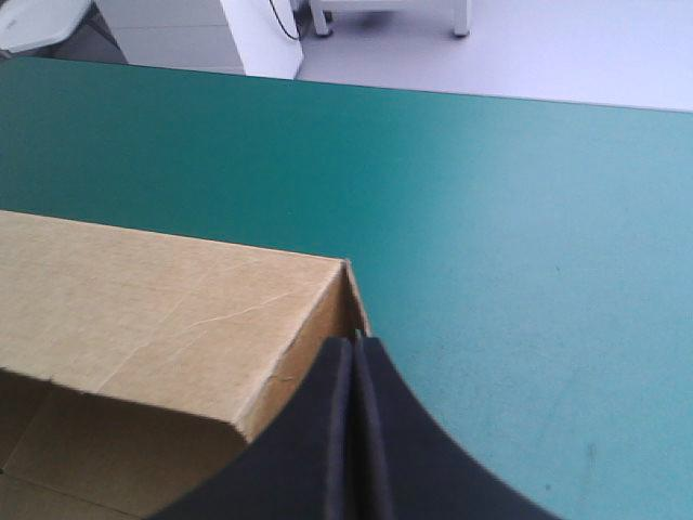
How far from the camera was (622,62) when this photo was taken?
6.033 ft

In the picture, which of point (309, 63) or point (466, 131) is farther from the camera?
point (309, 63)

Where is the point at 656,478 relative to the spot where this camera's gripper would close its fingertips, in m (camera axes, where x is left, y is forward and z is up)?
(-0.194, 0.216, -0.121)

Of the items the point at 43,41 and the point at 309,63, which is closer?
the point at 43,41

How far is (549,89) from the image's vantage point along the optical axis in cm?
180.7

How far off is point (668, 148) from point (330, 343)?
1.661 ft

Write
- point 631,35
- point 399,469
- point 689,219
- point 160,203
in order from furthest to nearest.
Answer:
point 631,35 → point 160,203 → point 689,219 → point 399,469

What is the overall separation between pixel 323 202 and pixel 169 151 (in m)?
0.21

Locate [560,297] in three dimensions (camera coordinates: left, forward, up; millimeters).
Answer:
(-170, 426, -49)

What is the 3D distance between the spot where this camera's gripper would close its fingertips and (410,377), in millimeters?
298

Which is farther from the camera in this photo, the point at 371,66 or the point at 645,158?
the point at 371,66

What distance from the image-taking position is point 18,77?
0.78 metres

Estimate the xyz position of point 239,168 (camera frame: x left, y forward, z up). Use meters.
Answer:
(0.115, 0.584, 0.073)

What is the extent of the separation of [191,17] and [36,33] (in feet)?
1.45

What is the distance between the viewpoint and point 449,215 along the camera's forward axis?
496 mm

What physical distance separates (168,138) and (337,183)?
23.0 centimetres

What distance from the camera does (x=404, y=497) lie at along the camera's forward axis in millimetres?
63

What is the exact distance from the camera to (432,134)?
567 mm

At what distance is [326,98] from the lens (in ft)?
2.09

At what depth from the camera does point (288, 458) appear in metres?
0.07

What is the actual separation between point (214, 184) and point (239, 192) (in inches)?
1.32

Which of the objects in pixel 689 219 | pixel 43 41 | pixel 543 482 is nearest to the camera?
pixel 543 482

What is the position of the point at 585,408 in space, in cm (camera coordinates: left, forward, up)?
(-16.5, 37.1, -12.0)

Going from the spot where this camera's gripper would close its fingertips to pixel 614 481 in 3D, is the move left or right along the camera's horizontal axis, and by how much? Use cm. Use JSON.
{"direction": "right", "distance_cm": 16.9}

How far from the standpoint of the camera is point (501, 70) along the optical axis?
75.03 inches

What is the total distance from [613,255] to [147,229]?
435 mm

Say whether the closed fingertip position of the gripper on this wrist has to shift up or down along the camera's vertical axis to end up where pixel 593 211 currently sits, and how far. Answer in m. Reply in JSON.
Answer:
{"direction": "up", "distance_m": 0.052}
